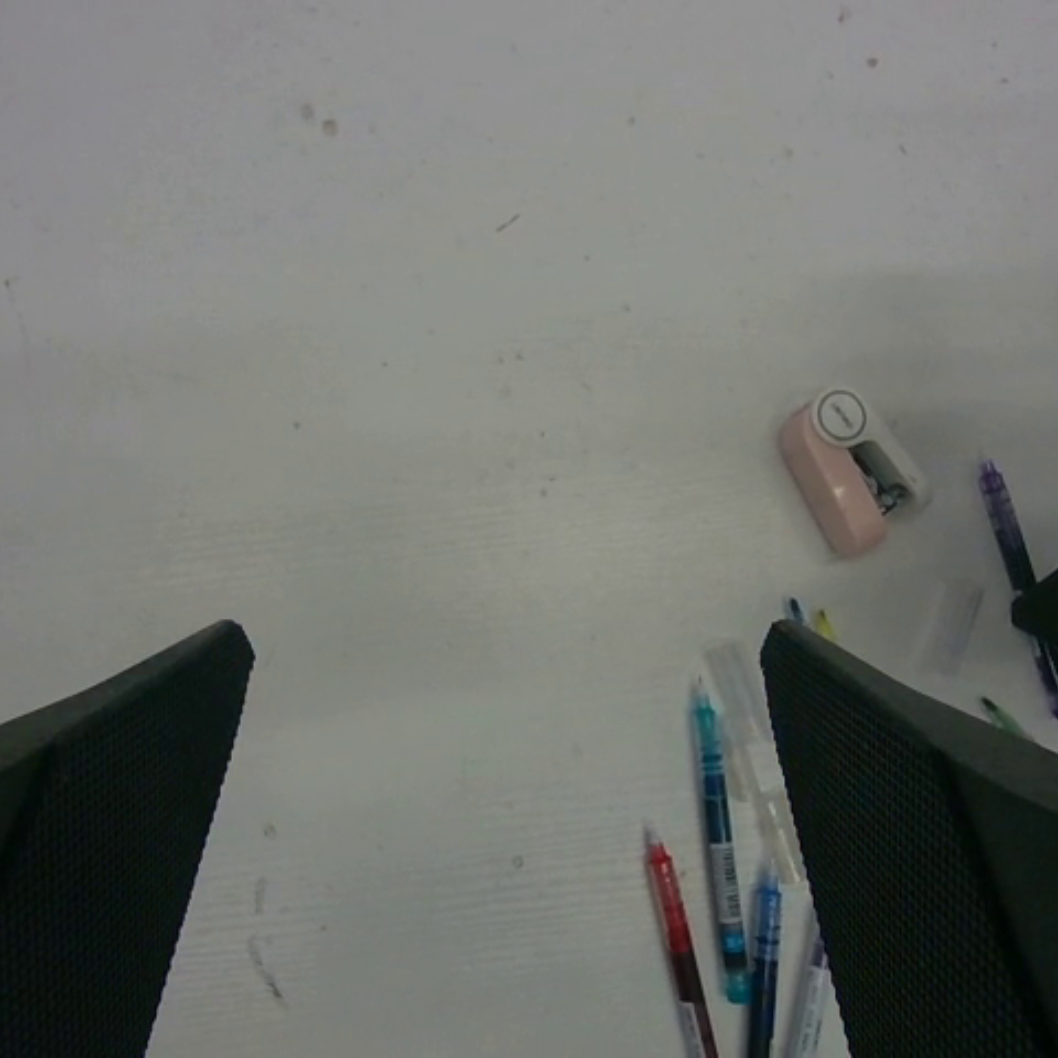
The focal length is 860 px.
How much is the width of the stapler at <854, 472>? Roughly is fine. 4 cm
